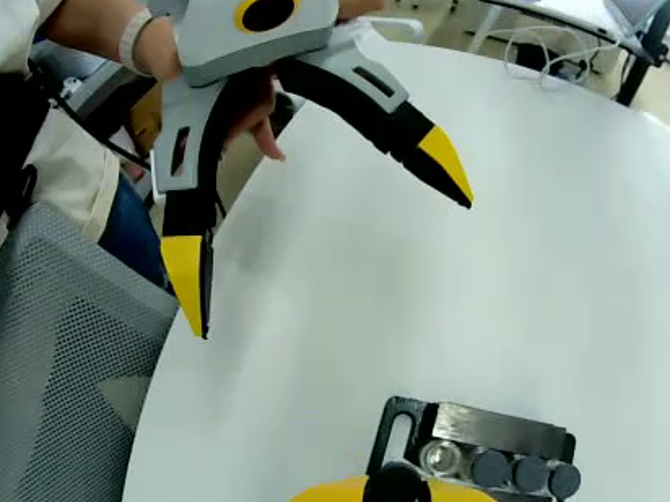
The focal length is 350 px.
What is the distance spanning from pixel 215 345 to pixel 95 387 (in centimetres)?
12.4

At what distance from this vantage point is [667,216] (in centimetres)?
25.8

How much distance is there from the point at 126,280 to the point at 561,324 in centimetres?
34.5

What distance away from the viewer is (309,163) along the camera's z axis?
1.100 ft

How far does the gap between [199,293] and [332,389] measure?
0.116 meters

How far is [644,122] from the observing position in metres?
0.357

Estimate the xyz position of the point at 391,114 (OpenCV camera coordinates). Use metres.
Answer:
(0.028, -0.076, 0.179)

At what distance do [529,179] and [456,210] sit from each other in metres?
0.093

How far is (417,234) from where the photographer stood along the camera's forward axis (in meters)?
0.274

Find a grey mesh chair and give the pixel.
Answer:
(47, 393)

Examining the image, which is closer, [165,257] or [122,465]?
[165,257]

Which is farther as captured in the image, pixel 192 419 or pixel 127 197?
pixel 127 197

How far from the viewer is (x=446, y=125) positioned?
348 millimetres

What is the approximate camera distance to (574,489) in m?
0.107

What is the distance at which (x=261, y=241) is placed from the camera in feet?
0.955

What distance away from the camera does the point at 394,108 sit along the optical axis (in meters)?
0.179

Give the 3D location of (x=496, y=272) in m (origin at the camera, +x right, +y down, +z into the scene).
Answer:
(0.125, 0.014, 0.247)

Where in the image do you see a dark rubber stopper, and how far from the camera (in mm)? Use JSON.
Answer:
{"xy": [395, 476], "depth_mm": 105}

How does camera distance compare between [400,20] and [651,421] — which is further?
[400,20]
